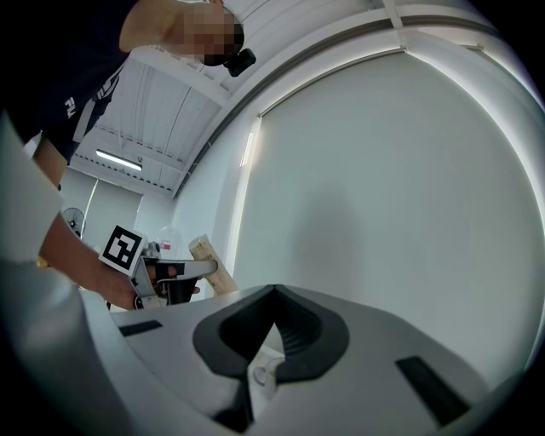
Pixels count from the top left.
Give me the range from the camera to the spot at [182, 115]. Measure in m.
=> about 1.365 meters
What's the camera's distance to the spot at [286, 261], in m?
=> about 0.532 meters
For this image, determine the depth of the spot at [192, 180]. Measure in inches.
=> about 77.6 inches
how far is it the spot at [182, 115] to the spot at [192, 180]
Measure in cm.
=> about 107.8 centimeters
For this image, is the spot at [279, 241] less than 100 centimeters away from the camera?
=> yes
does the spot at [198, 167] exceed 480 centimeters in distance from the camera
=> no
